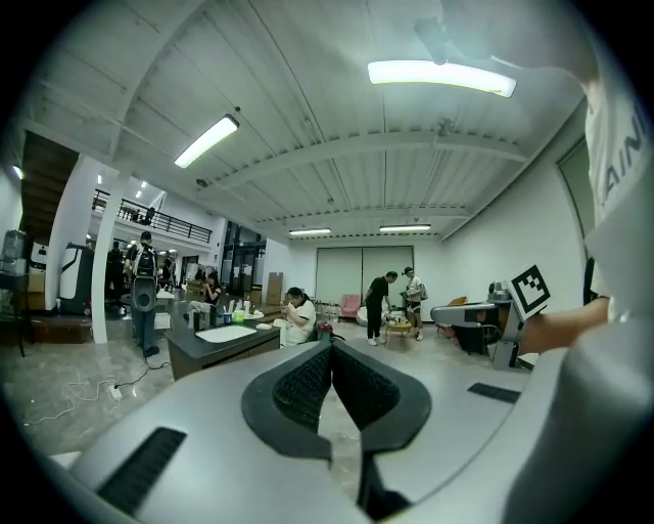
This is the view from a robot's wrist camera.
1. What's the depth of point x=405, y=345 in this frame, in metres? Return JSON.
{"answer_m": 2.742}
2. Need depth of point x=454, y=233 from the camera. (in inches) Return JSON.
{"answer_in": 152.1}
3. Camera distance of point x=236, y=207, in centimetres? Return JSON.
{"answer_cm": 331.0}
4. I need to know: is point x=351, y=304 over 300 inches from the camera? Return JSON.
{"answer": false}
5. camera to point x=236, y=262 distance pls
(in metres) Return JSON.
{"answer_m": 5.852}
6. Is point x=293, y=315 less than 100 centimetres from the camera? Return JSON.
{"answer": false}
